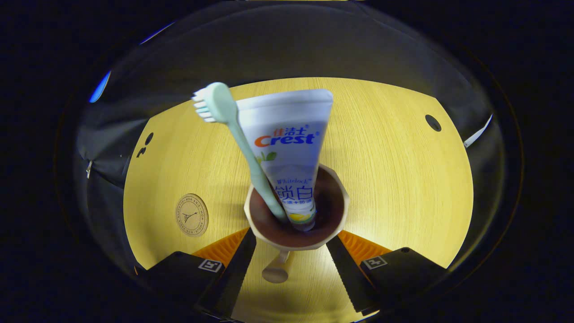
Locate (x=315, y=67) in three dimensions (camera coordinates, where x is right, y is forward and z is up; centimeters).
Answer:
(6.2, 25.3, 25.0)

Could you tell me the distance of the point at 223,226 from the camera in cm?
20.0

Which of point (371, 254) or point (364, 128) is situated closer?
point (371, 254)

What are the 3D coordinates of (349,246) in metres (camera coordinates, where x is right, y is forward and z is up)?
(0.050, 0.093, -0.075)

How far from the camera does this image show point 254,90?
0.314m

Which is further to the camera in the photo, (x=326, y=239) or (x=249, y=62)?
(x=249, y=62)

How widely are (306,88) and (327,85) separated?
0.176 feet

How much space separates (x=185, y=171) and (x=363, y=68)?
47.3 cm

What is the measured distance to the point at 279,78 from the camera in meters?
0.302

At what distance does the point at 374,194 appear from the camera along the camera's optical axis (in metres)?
0.187

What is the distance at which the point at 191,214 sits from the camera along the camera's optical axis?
214 millimetres

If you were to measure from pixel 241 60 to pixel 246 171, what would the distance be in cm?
26.7

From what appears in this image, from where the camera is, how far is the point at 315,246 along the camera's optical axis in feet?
0.301

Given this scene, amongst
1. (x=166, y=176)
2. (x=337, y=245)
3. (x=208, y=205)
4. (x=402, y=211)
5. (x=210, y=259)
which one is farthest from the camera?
(x=166, y=176)

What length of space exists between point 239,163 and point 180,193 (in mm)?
154

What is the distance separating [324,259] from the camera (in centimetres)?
16.1

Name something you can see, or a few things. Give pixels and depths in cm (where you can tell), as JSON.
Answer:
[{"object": "pale green toothbrush", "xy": [258, 175]}, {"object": "beige faceted cup", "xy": [295, 224]}, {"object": "white toothpaste tube", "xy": [289, 148]}, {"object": "round brown coaster", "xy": [192, 214], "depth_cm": 21.3}]

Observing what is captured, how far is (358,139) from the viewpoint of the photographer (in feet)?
0.740
